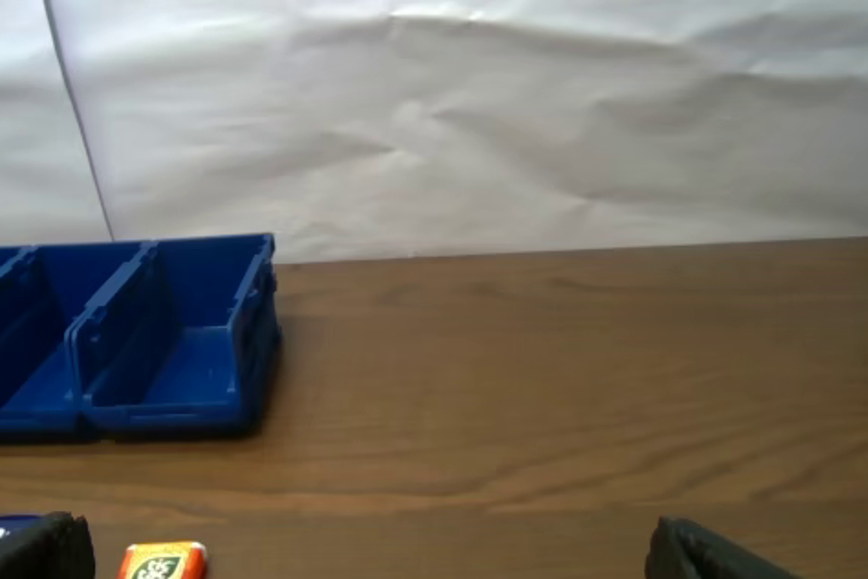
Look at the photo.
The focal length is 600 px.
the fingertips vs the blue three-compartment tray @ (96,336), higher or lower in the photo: lower
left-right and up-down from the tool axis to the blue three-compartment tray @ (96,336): left: 174 mm; down: 97 mm
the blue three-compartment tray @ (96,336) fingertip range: 313 mm
